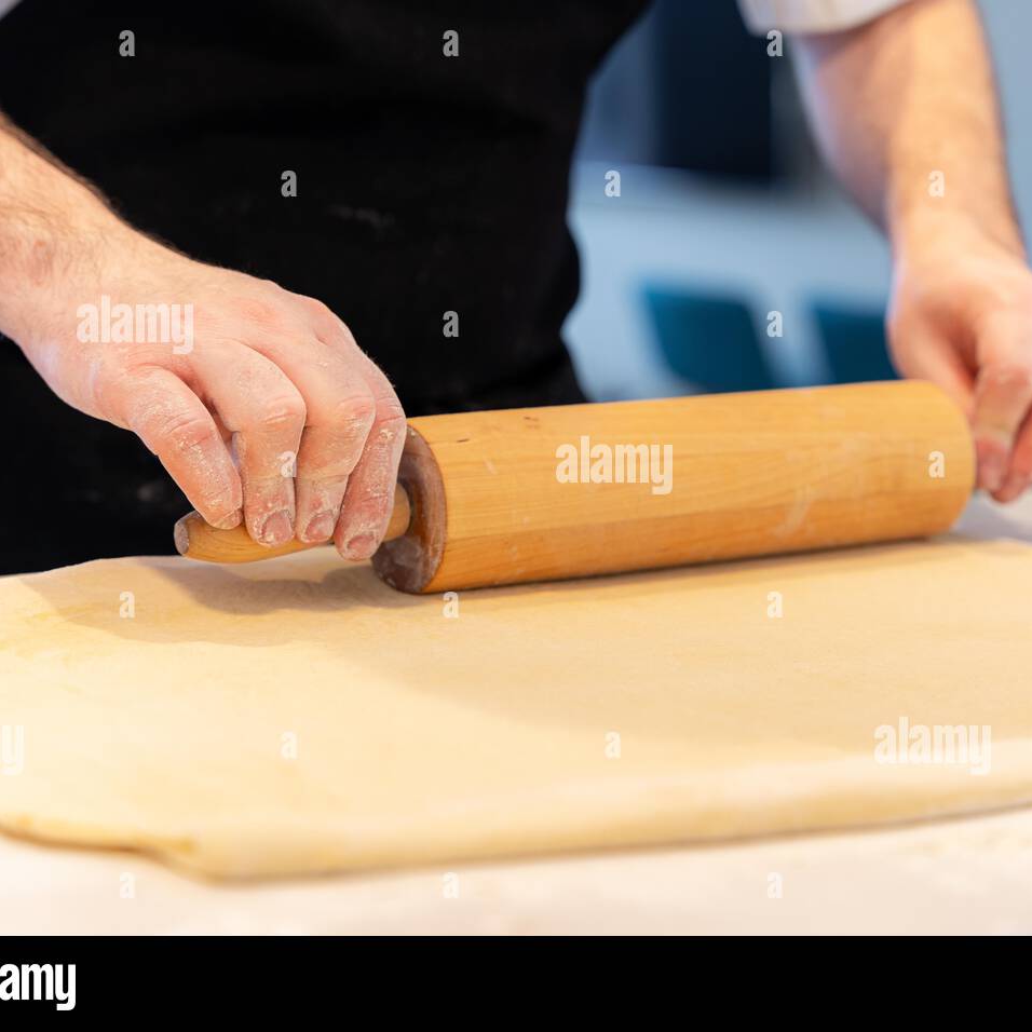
Does a 0.1 metres opening suffice to grasp the wooden rolling pin located at (654, 481) across its width? Answer in JSON. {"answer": true}
